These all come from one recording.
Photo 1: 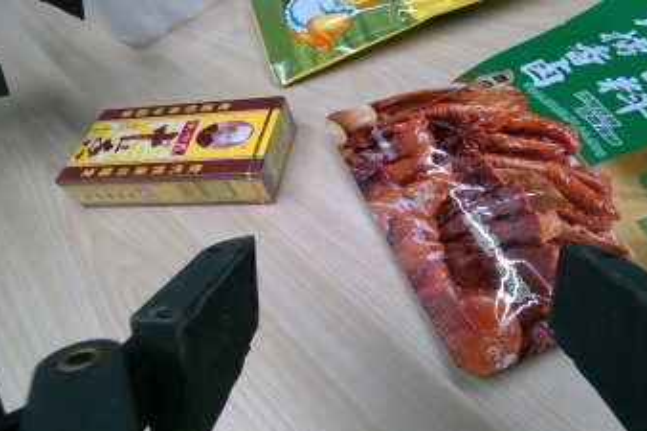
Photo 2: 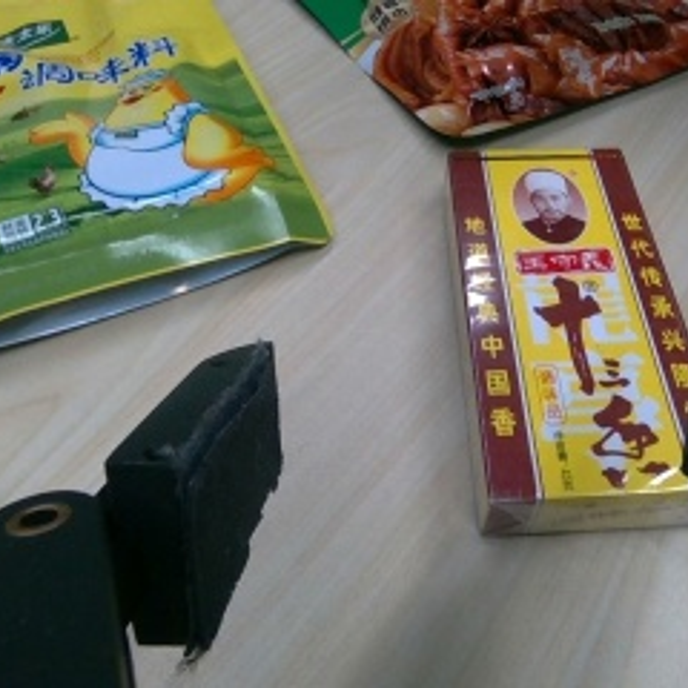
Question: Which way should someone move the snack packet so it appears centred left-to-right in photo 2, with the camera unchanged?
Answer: Right.

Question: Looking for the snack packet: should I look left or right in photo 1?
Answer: Right.

